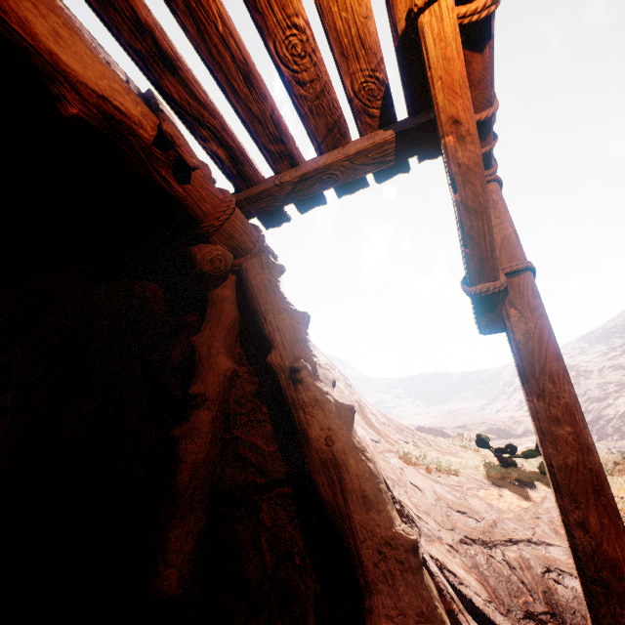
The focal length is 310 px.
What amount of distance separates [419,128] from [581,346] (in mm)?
93761

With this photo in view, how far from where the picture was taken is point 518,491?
12.1 ft

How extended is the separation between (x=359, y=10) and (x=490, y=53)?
2.85 ft

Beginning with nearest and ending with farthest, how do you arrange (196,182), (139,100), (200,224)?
(139,100)
(196,182)
(200,224)

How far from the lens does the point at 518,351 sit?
2.04 m

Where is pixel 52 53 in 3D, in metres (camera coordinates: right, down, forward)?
(-1.50, -1.49, 1.80)

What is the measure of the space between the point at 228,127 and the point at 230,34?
2.14ft

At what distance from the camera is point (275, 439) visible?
251 centimetres

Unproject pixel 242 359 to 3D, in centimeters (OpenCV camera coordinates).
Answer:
(-69, 47, 308)

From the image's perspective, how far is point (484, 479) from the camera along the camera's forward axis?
392 cm

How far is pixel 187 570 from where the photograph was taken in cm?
212

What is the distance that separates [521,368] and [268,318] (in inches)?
74.3

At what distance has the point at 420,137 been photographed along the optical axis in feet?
8.41

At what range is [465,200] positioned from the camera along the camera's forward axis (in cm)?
201

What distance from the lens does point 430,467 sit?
12.6 ft

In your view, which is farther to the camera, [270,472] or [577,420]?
[270,472]

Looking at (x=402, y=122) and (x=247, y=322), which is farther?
(x=247, y=322)

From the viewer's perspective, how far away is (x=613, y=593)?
1495 millimetres

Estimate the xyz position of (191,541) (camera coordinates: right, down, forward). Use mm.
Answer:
(-856, 1626, 2219)

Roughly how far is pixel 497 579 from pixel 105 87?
4530 mm

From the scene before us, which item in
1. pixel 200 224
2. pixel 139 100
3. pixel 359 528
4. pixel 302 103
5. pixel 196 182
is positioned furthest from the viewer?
pixel 200 224

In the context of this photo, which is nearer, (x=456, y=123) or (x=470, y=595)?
(x=456, y=123)

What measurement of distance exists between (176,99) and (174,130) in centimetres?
41
